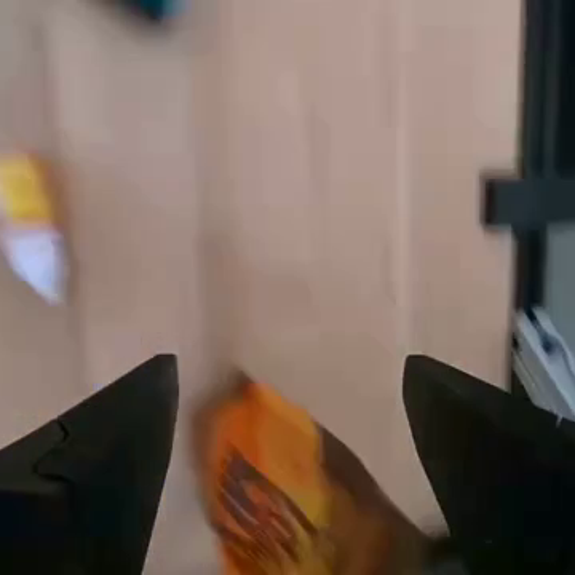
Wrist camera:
Input: How far across, left or right, is the small orange-and-white vial at (x=26, y=224) from the jaws (cm)? A rough figure will do. Answer in a sentence.
Output: The side offset from the fingertips to the small orange-and-white vial at (x=26, y=224) works out to 8 centimetres left.
Input: Along the approach vector, what's the offset from the TCP to the small orange-and-white vial at (x=26, y=224) (cm)? A rough figure will do. Answer in a sentence.
Output: Counting only the direction the gripper points, the small orange-and-white vial at (x=26, y=224) is ahead of the jaw tips by 7 centimetres.
Input: in gripper frame, up/down to the small orange-and-white vial at (x=26, y=224) (cm)? A rough figure will do. Answer in a sentence.
Output: The gripper's vertical error to the small orange-and-white vial at (x=26, y=224), expressed in its own frame, is 2 centimetres up.
